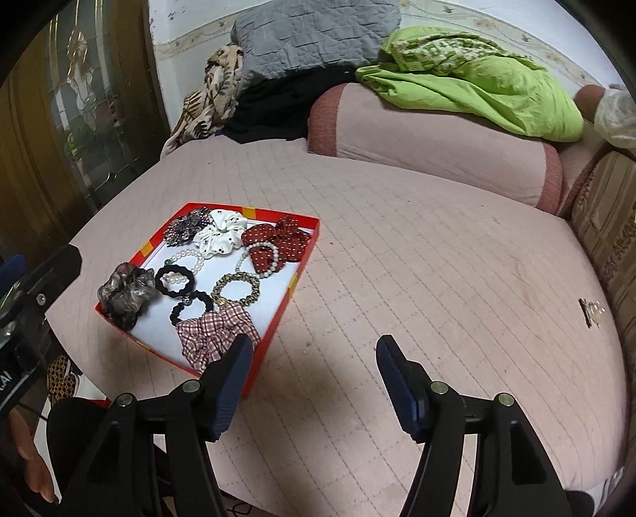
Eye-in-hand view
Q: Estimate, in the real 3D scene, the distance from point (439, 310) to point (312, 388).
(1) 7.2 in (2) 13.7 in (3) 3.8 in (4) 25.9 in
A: (1) 7.2 in
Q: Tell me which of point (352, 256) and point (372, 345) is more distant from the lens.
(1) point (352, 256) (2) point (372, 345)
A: (1) point (352, 256)
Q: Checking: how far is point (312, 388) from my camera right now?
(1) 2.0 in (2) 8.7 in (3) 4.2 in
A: (2) 8.7 in
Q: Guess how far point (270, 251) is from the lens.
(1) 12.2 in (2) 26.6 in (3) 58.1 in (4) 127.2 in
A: (1) 12.2 in
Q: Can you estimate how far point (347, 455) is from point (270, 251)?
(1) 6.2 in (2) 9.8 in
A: (2) 9.8 in
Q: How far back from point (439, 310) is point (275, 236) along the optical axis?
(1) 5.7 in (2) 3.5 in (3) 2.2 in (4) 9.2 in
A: (3) 2.2 in
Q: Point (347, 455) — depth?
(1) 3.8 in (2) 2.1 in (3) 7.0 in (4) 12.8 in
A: (3) 7.0 in
